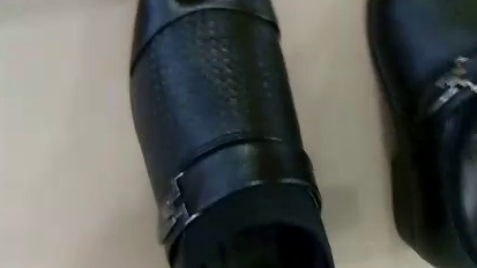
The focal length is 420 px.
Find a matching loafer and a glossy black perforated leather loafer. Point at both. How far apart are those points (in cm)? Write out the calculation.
Matching loafer: pixel (452, 51), depth ≈ 21.8 cm
Glossy black perforated leather loafer: pixel (220, 110), depth ≈ 18.7 cm
Difference in the image plane ≈ 13.0 cm
Depth difference = 21.8 − 18.7 = 3.1 cm
Total distance = √(difference in the image plane² + depth difference²) = √(13.0² + 3.1²) = 13.4 cm
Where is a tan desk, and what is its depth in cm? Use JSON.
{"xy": [35, 202], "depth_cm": 22.7}
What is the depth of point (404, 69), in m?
0.240
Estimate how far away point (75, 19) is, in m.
0.211
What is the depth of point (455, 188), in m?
0.219
